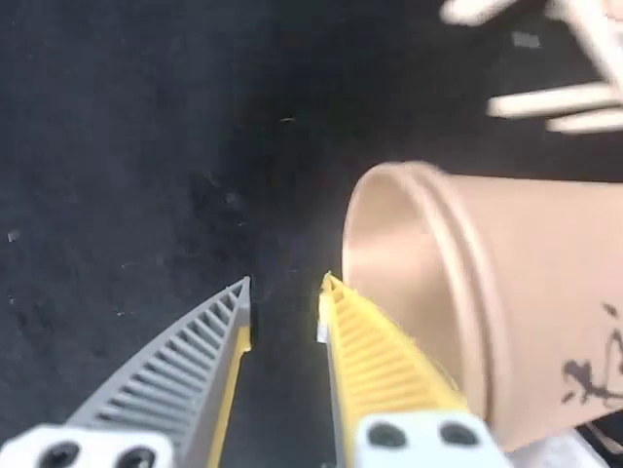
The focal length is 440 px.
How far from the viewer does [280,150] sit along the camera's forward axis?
0.148m

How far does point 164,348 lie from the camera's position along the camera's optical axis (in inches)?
3.88

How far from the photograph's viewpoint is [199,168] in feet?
0.497

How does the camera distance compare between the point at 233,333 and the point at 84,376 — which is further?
the point at 84,376

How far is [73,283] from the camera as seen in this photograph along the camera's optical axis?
170 mm

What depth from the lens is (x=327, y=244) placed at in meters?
0.158

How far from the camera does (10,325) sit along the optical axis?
178mm

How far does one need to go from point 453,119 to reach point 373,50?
0.033 meters

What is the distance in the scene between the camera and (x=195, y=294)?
0.169 metres

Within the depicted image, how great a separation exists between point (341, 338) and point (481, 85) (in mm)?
90

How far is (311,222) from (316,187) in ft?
0.042

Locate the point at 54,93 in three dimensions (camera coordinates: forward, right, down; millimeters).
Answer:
(146, -85, -47)

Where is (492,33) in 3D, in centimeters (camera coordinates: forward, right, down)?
(13.1, 5.4, -6.0)

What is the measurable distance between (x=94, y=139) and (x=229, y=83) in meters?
0.051

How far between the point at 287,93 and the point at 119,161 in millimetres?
63

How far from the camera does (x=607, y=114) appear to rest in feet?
0.452

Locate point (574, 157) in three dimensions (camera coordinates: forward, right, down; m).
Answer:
(0.143, 0.085, -0.025)

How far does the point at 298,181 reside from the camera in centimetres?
15.1

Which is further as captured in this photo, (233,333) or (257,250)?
(257,250)

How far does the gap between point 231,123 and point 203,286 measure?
0.203 ft
